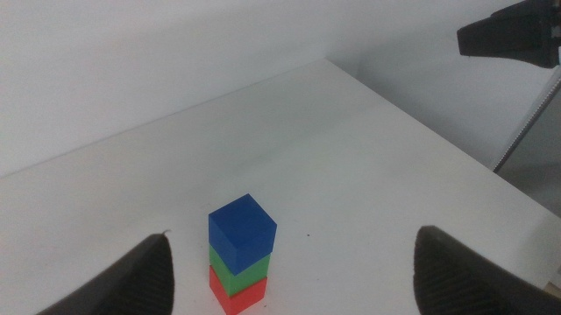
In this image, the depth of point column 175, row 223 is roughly 56.6 centimetres.
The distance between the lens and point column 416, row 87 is 94.7 centimetres.
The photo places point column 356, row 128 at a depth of 74.7 centimetres.
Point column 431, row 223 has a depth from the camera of 60.4 centimetres.
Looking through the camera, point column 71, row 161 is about 63.0 centimetres away.
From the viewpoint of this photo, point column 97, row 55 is 58.0 centimetres away.
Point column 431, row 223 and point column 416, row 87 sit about 44.6 centimetres from each other.
